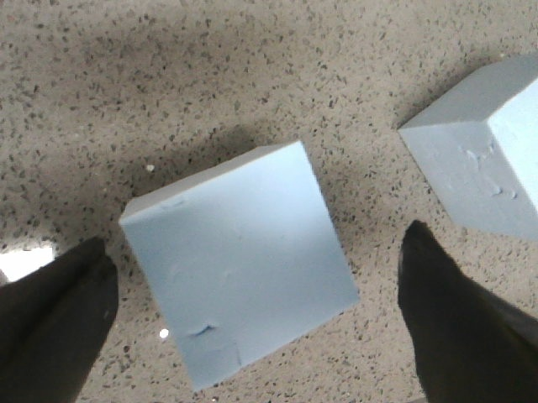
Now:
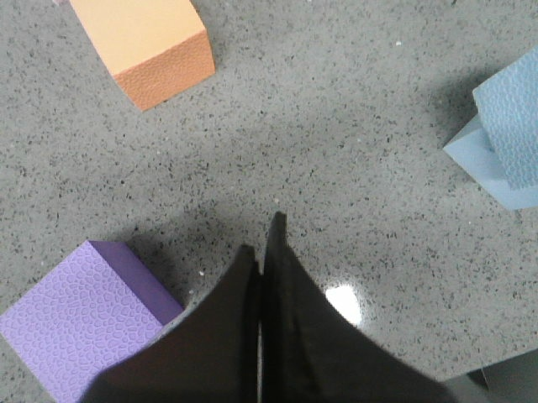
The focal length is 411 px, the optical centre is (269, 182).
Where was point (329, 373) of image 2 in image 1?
on the gripper
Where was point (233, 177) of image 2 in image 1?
[79, 119]
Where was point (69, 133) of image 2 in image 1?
out of view
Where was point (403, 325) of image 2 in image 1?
[300, 359]
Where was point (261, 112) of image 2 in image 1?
[144, 16]
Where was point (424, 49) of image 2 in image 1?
out of view
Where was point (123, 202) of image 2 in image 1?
out of view
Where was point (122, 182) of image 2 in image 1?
out of view
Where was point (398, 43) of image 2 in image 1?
out of view
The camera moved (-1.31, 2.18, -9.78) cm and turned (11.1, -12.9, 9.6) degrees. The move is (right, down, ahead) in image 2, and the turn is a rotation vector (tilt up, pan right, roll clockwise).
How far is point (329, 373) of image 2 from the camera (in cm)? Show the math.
Match in image 1: it moves with the camera, so can't triangulate
Depth ~ 6.1 cm
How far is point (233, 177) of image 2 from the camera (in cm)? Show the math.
Match in image 1: (79, 119)
Lens distortion: small
Corrected for the turn = (79, 119) rotated by (-11.1, 12.9, -9.6) degrees = (182, 223)
Shift in x = 182 - 233 = -51 px
Pixels from centre = 182 - 269 = -87 px
Depth = (focal length * move right - pixels from centre * move ahead) / shift = (411 * (-1.31) - (-87) * (-9.78)) / (-51) = (-538.41 - 850.86) / (-51) = -1389.27 / (-51) = 27.2 cm
